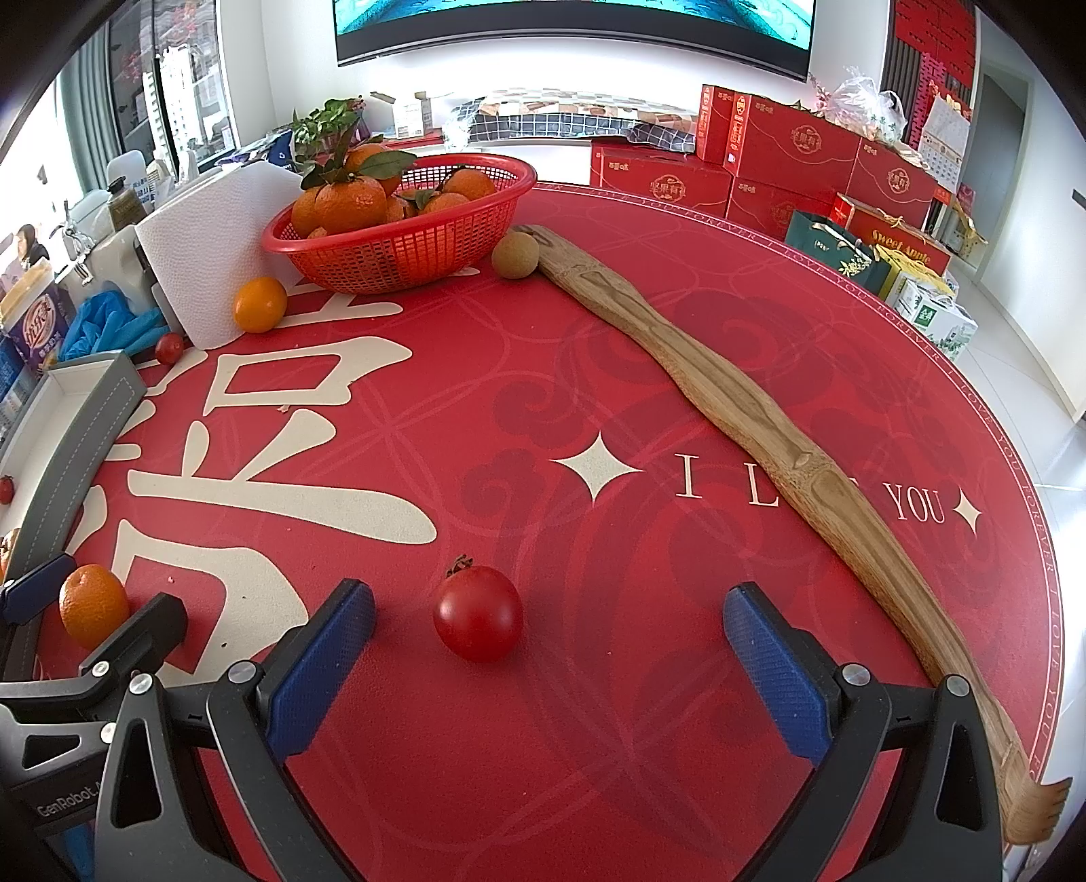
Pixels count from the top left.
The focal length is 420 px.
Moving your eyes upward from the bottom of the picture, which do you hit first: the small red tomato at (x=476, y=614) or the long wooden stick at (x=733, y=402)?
the small red tomato
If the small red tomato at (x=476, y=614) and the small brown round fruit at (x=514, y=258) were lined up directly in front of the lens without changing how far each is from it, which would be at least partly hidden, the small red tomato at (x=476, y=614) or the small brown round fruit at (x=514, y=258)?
the small brown round fruit
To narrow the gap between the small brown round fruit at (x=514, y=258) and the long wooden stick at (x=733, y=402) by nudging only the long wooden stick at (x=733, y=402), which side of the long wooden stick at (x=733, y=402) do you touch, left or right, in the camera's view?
right
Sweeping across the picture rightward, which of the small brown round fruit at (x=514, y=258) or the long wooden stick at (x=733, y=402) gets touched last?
the long wooden stick
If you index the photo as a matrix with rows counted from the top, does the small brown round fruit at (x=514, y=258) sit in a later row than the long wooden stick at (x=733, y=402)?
no
